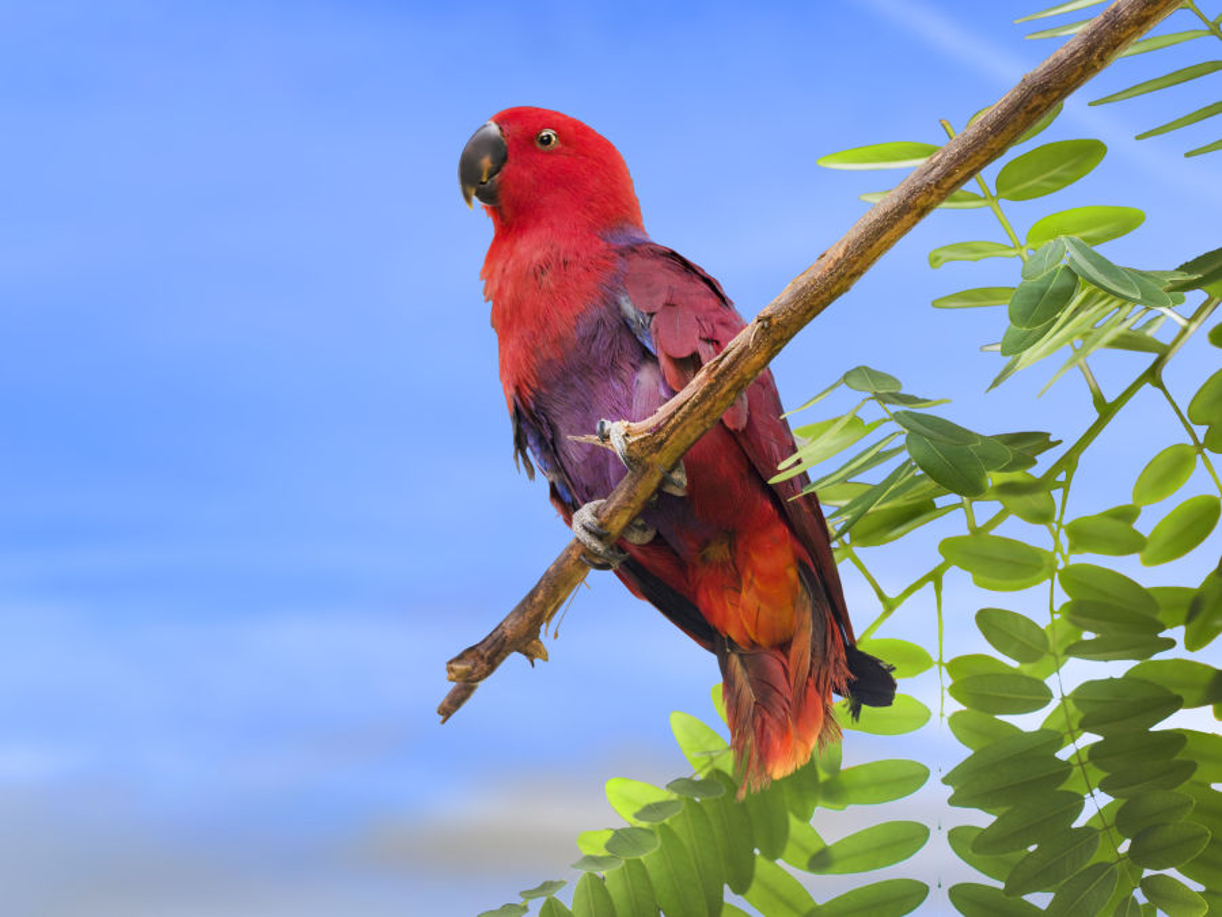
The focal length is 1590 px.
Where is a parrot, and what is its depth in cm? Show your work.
Location: (622, 368)
Edge pixels: (492, 118), (823, 743)
Size in the image = sqrt((823 - 492)^2 + (743 - 118)^2) = 707 px
True size: about 32.0 cm
Depth = focal length * true size / size in the image = 1590 * 32.0 / 707 = 72.0 cm
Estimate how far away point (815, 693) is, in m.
0.702
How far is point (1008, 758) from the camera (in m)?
0.644
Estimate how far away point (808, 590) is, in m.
0.713
